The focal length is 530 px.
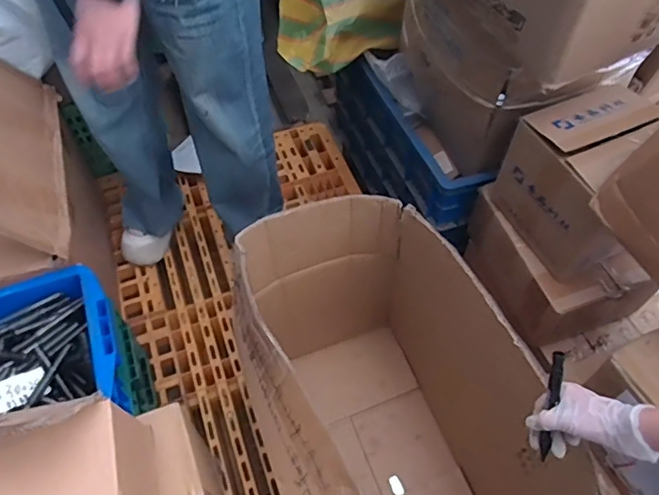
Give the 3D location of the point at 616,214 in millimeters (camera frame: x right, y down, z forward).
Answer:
(380, -44, 668)

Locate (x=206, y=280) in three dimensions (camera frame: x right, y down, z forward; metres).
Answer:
(-0.302, 0.082, 1.335)

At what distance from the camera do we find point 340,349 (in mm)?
1158

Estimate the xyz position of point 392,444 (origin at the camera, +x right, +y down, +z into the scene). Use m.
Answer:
(0.132, 0.407, 1.096)

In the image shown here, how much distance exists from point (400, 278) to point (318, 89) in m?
1.073

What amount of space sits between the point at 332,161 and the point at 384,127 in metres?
0.334

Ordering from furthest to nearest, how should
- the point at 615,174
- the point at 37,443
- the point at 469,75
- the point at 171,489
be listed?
the point at 469,75 → the point at 171,489 → the point at 615,174 → the point at 37,443

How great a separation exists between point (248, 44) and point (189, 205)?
66.8cm

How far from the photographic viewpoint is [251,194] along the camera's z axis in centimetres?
113.5

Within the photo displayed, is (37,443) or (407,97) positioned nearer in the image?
(37,443)

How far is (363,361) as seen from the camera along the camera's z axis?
45.51 inches

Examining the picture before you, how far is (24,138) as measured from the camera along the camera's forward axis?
1.032 meters

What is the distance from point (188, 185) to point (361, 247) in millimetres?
725

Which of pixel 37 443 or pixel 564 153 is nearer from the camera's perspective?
pixel 37 443

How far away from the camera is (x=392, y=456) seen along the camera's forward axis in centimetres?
107.9

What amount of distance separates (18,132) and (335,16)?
0.701 m

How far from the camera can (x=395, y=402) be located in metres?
1.136

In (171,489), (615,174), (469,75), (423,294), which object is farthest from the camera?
(423,294)

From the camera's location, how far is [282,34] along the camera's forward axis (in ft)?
4.332

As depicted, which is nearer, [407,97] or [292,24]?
[407,97]

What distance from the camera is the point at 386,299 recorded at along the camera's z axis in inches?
42.60

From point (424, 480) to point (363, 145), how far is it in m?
0.827

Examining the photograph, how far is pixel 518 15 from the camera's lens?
655 mm
